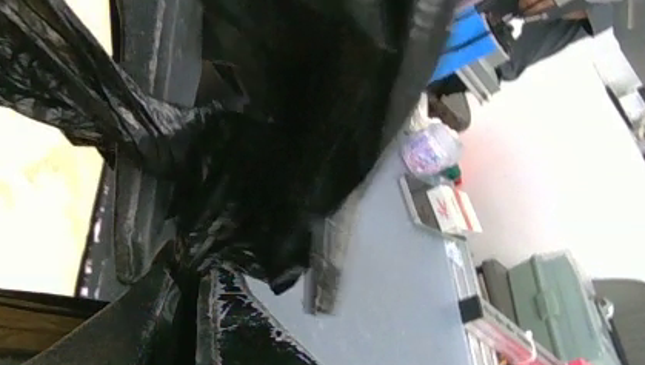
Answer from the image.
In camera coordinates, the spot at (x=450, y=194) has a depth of 36 in.
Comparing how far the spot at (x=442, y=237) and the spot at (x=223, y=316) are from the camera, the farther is the spot at (x=442, y=237).
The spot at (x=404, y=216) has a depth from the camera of 32 in.
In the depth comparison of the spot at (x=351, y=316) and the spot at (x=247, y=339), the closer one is the spot at (x=247, y=339).
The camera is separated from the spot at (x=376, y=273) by 27 in.
